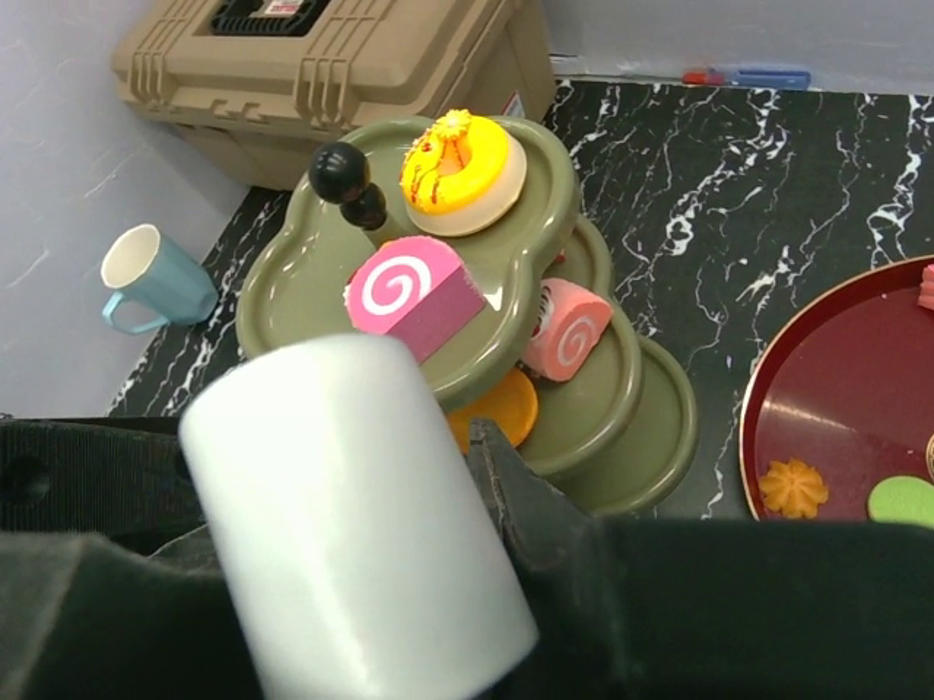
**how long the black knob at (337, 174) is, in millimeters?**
~44 millimetres

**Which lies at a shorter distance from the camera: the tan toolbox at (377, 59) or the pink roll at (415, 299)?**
The pink roll

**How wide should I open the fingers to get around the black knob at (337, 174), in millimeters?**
~24 millimetres

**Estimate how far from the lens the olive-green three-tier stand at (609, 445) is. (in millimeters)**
~371 millimetres

